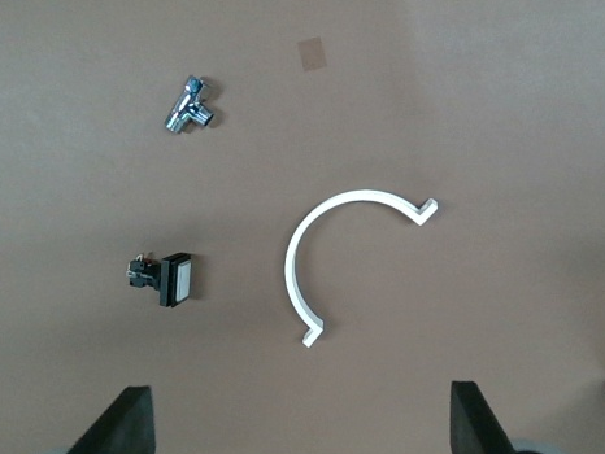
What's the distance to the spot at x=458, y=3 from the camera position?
466 millimetres.
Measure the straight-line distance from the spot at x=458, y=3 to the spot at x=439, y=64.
60 millimetres.
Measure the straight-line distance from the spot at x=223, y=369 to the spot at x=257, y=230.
160 millimetres.
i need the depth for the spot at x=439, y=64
478 millimetres.
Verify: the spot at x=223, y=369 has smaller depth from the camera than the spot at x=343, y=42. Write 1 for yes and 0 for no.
0
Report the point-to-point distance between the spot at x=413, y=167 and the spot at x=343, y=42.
143 millimetres.
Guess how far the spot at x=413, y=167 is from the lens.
500 millimetres.
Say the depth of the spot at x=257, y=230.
529 millimetres.
